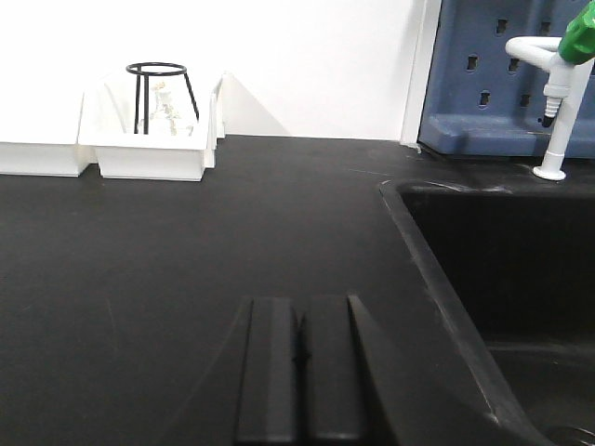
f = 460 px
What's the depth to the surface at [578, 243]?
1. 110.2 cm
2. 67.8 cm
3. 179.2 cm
2
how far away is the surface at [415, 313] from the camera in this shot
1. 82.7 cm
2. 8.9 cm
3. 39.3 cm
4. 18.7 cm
3
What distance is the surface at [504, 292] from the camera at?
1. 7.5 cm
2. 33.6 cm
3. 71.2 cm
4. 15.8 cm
3
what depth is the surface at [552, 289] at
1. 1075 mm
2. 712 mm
2
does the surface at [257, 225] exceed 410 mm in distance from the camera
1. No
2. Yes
2
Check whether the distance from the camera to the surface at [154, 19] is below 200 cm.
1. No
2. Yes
2
